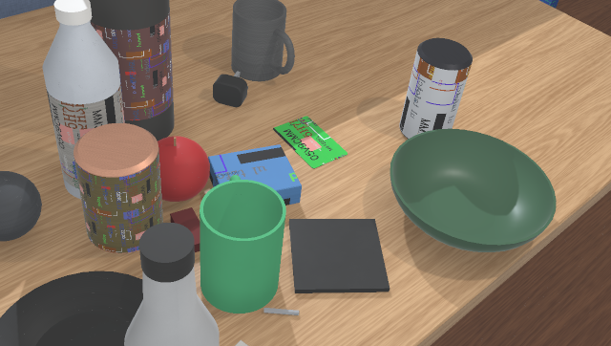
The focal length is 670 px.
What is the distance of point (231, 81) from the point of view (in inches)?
33.05

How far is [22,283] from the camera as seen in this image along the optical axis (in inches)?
24.80

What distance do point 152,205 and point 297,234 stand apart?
0.495 feet

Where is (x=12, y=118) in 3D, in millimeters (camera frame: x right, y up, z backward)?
(-342, 63, -799)

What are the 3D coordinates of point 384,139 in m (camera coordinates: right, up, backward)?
(0.099, 0.043, -0.839)

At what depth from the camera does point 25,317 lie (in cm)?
58.9

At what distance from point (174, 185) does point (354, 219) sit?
19.3cm

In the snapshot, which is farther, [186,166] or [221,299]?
[186,166]

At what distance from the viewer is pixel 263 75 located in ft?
2.95

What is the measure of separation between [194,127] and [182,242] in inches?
17.85

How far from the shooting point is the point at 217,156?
74.4cm

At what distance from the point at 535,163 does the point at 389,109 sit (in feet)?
0.70

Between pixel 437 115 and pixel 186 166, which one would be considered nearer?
pixel 186 166

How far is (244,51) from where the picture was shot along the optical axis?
876 millimetres

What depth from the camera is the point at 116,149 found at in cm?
61.3

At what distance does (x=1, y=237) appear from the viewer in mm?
636

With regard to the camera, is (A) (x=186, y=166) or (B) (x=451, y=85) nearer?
(A) (x=186, y=166)
